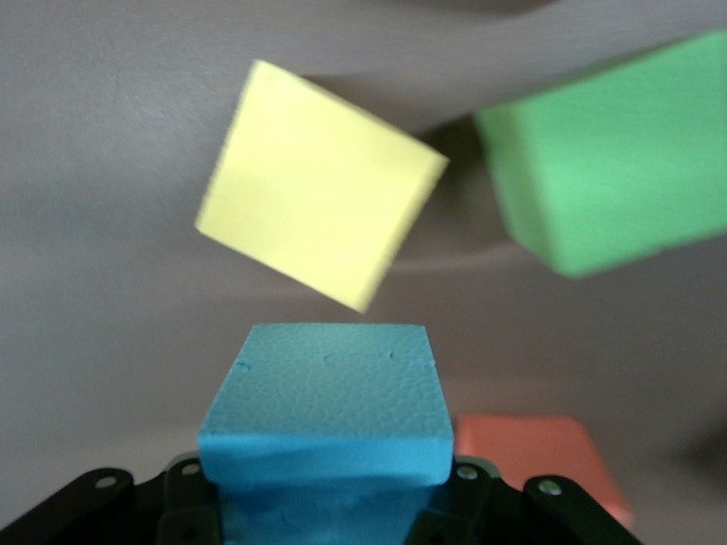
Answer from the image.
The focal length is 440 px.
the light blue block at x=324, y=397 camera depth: 11 centimeters
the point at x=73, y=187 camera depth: 21 centimeters
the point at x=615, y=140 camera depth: 13 centimeters
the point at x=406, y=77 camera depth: 18 centimeters
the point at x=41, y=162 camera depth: 20 centimeters
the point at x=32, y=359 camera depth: 24 centimeters
